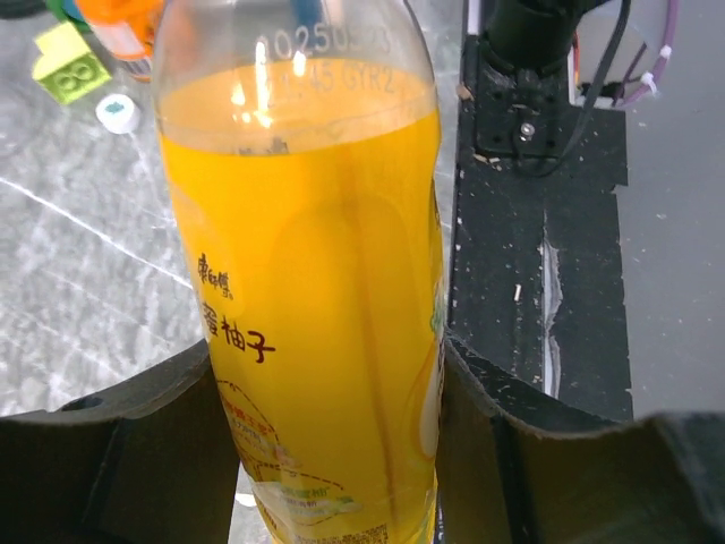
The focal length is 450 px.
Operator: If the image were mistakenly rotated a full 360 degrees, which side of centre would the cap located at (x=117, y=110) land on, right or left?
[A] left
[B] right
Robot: [A]
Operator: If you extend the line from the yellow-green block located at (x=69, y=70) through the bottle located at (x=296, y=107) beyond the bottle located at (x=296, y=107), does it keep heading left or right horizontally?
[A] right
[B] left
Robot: [A]
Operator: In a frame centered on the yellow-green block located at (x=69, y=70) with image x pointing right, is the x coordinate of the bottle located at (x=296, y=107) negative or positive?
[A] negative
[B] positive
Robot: [B]
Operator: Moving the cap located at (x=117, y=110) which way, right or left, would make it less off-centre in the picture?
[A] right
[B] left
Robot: [A]
